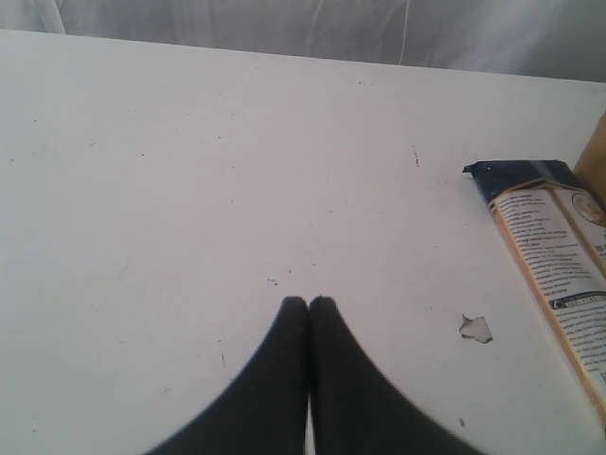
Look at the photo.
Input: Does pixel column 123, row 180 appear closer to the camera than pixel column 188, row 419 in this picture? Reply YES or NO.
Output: NO
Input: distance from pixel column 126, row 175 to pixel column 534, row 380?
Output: 356 millimetres
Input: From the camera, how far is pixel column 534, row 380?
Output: 283 millimetres
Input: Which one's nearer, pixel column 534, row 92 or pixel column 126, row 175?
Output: Pixel column 126, row 175
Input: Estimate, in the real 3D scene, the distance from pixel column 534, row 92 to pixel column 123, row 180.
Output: 554 millimetres
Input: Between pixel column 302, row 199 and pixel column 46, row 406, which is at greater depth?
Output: Pixel column 302, row 199
